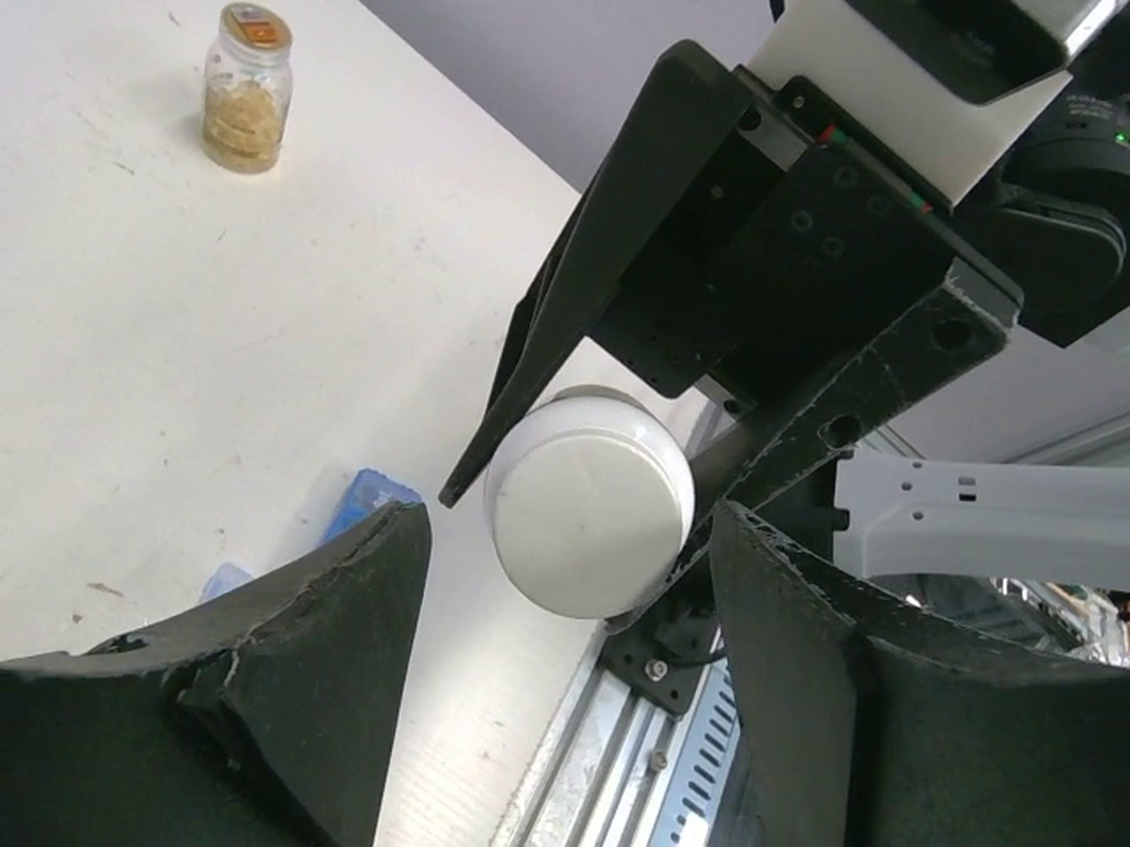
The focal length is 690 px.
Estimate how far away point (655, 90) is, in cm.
14.8
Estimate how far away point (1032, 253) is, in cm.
20.6
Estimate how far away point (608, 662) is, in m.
0.44
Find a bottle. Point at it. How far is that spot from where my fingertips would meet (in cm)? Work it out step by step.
Where the fingertips would meet: pixel (566, 514), depth ≈ 14.9 cm
Bottle: pixel (249, 80), depth ≈ 41.2 cm
Forward = object depth - fingertip depth = 41.2 - 14.9 = 26.3 cm
Right of the fingertips ≈ -19.0 cm
Down from the fingertips ≈ -22.9 cm
Straight-line distance = √(forward² + right² + down²) = √(26.3² + (-19.0)² + (-22.9)²) = 39.7 cm
